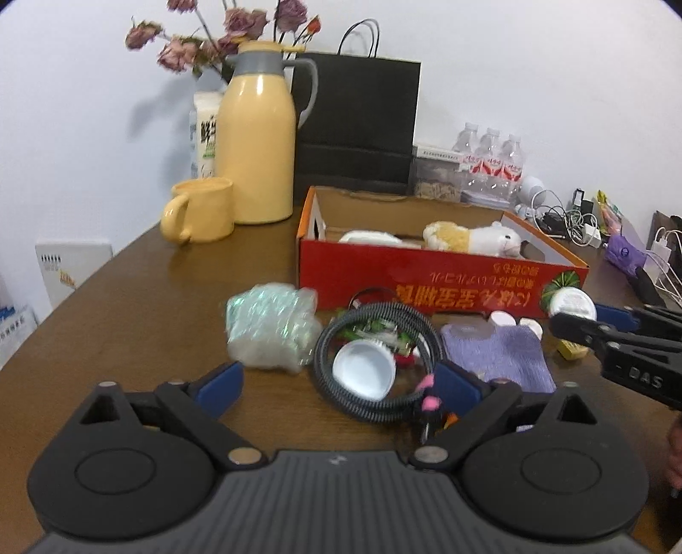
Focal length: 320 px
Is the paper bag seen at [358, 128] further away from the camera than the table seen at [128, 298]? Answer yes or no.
Yes
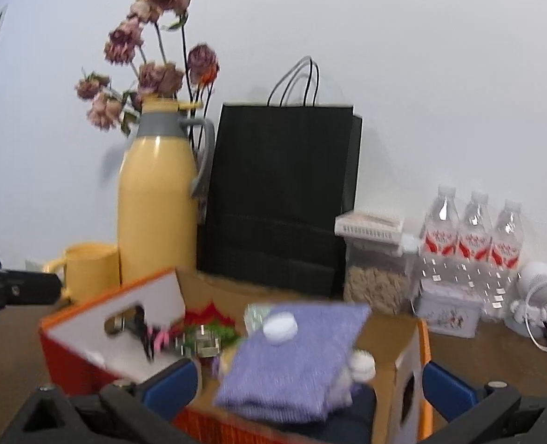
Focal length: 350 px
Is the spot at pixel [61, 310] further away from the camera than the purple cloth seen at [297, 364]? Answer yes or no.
Yes
